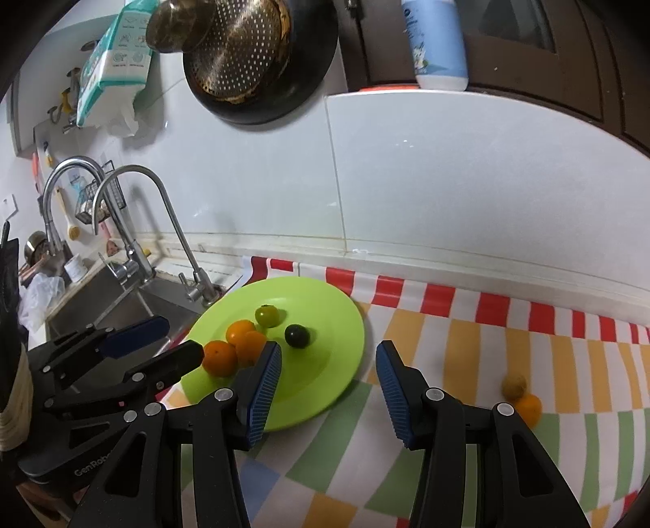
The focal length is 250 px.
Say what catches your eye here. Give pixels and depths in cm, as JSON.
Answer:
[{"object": "plate", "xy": [333, 364], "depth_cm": 23.2}]

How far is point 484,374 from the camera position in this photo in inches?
7.98

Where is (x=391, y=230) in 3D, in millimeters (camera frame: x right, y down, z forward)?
(76, -60, 293)

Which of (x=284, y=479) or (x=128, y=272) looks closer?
(x=284, y=479)

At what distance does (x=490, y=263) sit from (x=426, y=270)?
3.24 inches

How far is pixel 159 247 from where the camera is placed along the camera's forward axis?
1.784 feet

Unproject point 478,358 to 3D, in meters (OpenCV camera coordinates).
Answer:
(0.156, 0.083, 0.218)

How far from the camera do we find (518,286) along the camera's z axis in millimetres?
240

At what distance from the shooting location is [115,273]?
41.2 cm

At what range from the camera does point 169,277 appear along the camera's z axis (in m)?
0.476

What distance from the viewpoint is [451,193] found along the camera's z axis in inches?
9.20

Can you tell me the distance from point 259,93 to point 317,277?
0.250 meters

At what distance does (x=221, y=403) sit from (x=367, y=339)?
0.214 metres

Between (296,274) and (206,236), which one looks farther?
(206,236)

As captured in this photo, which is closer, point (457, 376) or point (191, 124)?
point (457, 376)

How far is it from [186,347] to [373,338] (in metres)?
0.197

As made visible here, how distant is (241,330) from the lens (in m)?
0.261

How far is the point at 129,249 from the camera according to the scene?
1.444 feet
